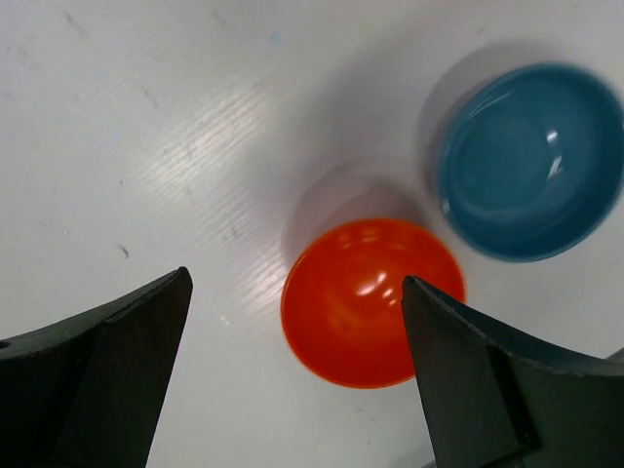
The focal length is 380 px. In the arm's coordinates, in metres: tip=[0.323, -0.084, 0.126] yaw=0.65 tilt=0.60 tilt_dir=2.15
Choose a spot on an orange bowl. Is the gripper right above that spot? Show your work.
Orange bowl: pixel (341, 296)
Where the gripper would land: (295, 213)
Offset right in the image ≈ 0.031 m
Offset up in the image ≈ -0.053 m
Image right, in the arm's axes = (cos(yaw), sin(yaw)) = (cos(0.65), sin(0.65)) = (0.796, 0.605)
Image up, in the arm's axes = (-sin(yaw), cos(yaw)) = (-0.605, 0.796)
Move = offset right × image right + offset up × image up = 0.031 × (0.796, 0.605) + (-0.053) × (-0.605, 0.796) = (0.057, -0.023) m
New position = tip + move = (0.323, -0.084) + (0.057, -0.023) = (0.380, -0.107) m
Length of the move = √(0.057² + (-0.023)²) = 0.061 m
Lined up (within 0.02 m)? 0.061 ≥ 0.02, so no
